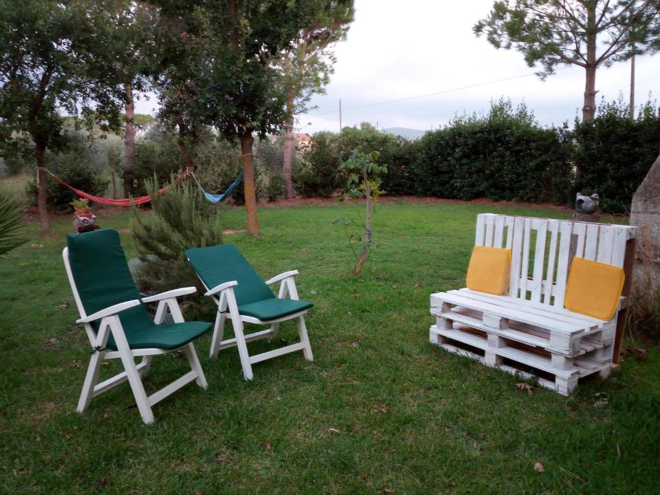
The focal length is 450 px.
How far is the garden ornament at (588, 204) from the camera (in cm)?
362.7
